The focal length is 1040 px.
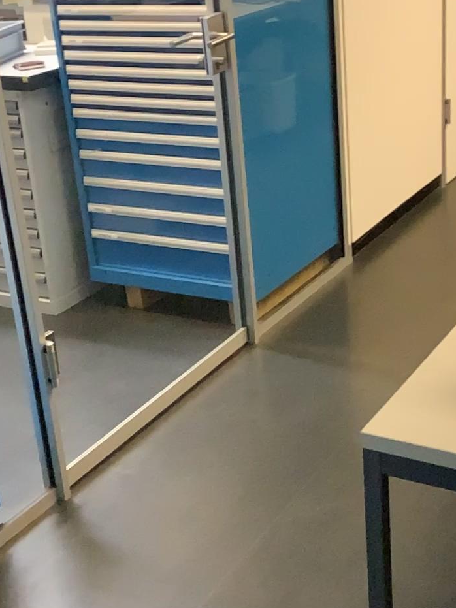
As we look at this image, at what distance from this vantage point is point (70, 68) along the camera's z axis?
145 inches

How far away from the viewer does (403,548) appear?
7.76 feet

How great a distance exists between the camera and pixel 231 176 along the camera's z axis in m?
3.36

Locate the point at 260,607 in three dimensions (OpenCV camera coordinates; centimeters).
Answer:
(7, 67, 228)

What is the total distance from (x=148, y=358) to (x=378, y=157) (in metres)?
1.43

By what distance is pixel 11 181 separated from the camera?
3.79m

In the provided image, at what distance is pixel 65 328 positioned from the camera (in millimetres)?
3800

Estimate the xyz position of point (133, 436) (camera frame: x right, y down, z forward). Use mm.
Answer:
(-272, 383, 3028)

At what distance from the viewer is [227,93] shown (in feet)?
10.6

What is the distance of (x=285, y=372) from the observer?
3332 millimetres

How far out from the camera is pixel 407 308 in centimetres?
371

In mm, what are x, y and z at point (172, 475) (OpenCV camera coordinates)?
(-149, 464, 2826)

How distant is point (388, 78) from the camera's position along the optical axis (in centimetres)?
428
